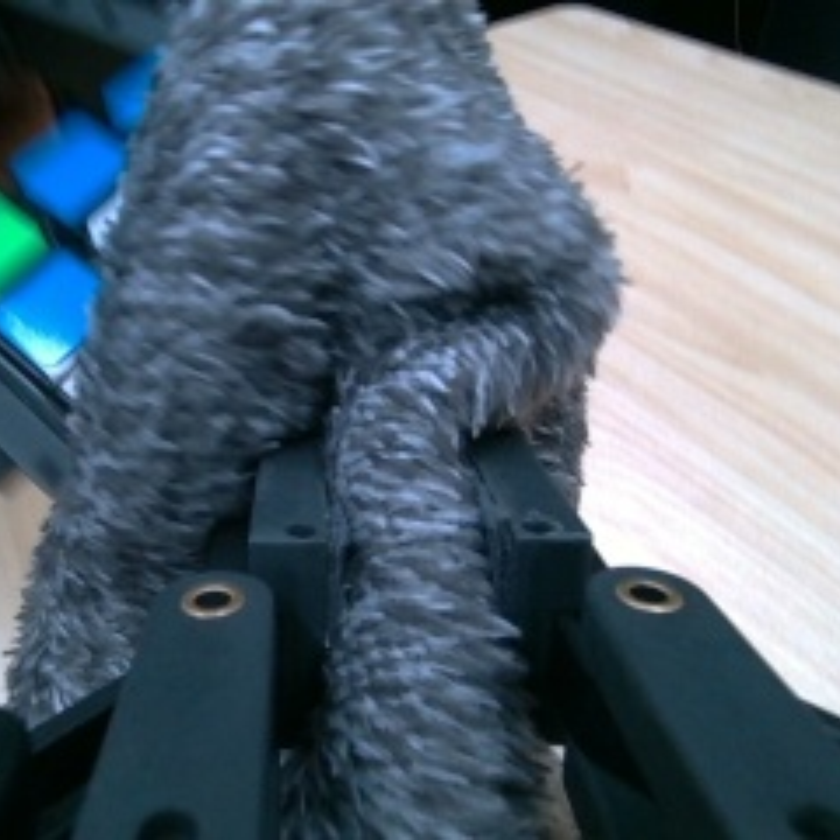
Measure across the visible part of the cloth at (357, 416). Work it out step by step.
Real size ≈ 6.6 cm
Edges: (81, 383), (582, 444)
Size in pixels = √((582 - 81)² + (444 - 383)²) = 505 px
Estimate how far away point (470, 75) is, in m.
0.091
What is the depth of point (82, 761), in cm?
6.5
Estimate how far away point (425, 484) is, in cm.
8.3
